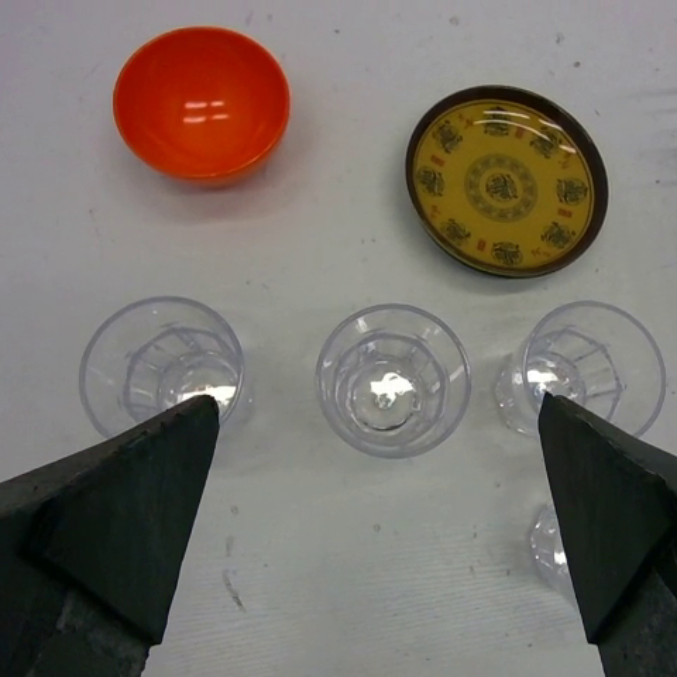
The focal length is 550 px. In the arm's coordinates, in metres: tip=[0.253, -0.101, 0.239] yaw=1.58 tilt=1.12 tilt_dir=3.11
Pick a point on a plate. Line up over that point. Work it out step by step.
Plate: at (505, 172)
Going straight down, the gripper lands at: (359, 474)
Error right in the picture ≈ 0.103 m
Error up in the picture ≈ 0.217 m
Picture right, in the arm's axes = (cos(yaw), sin(yaw)) = (cos(1.58), sin(1.58)) = (-0.009, 1.000)
Picture up, in the arm's axes = (-sin(yaw), cos(yaw)) = (-1.000, -0.009)
Move = error right × picture right + error up × picture up = 0.103 × (-0.009, 1.000) + 0.217 × (-1.000, -0.009) = (-0.218, 0.101) m
Target = tip + move = (0.253, -0.101) + (-0.218, 0.101) = (0.035, 0.000) m
Length of the move = √((-0.218)² + 0.101²) = 0.240 m
Lined up already (within 0.02 m)? 0.240 ≥ 0.02, so no
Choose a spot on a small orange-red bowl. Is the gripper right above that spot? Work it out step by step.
Small orange-red bowl: at (202, 99)
Going straight down, the gripper lands at: (359, 474)
Error right in the picture ≈ -0.116 m
Error up in the picture ≈ 0.251 m
Picture right, in the arm's axes = (cos(yaw), sin(yaw)) = (cos(1.58), sin(1.58)) = (-0.009, 1.000)
Picture up, in the arm's axes = (-sin(yaw), cos(yaw)) = (-1.000, -0.009)
Move = error right × picture right + error up × picture up = -0.116 × (-0.009, 1.000) + 0.251 × (-1.000, -0.009) = (-0.250, -0.118) m
Target = tip + move = (0.253, -0.101) + (-0.250, -0.118) = (0.003, -0.219) m
Length of the move = √((-0.250)² + (-0.118)²) = 0.276 m
Lined up (within 0.02 m)? 0.276 ≥ 0.02, so no
